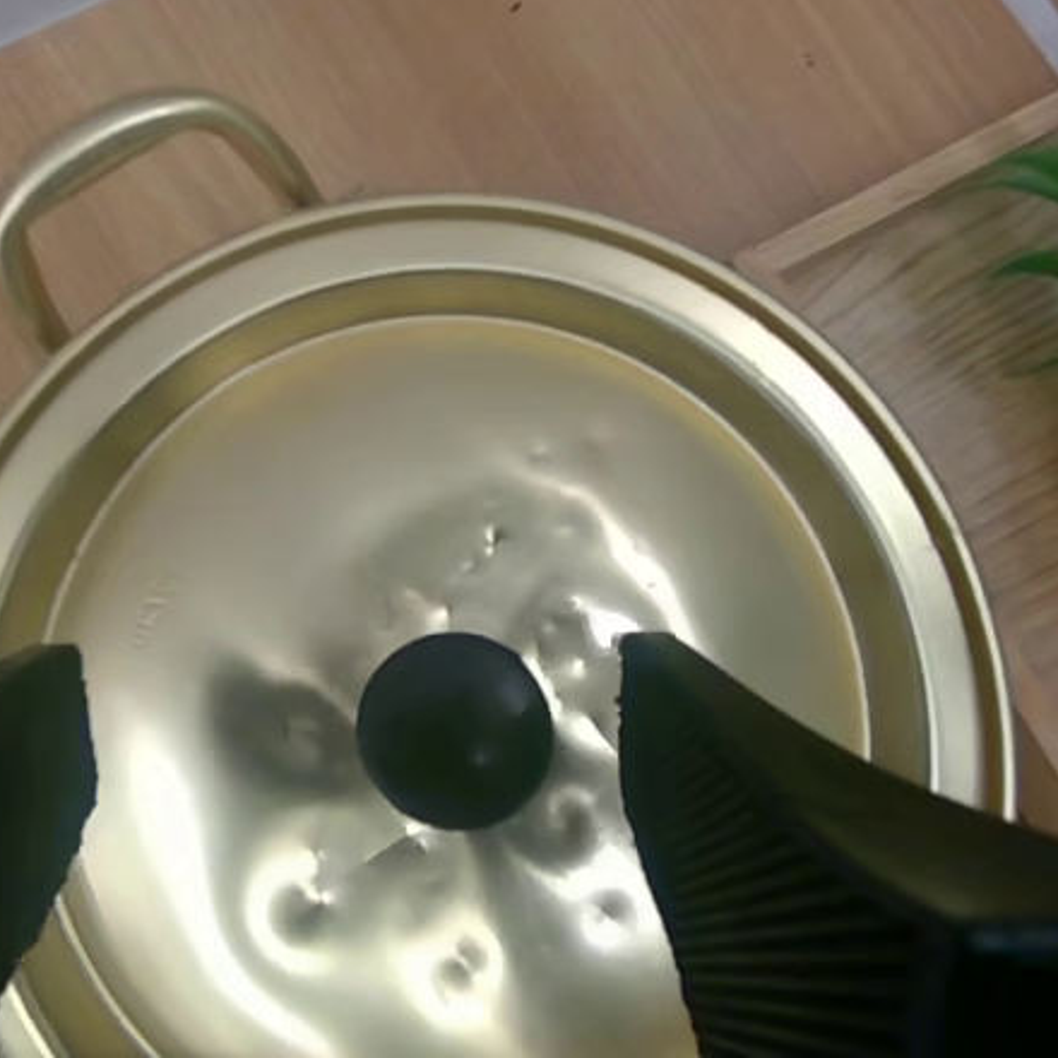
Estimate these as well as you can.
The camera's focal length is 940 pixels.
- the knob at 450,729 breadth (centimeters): 2.5
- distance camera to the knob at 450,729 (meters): 0.117
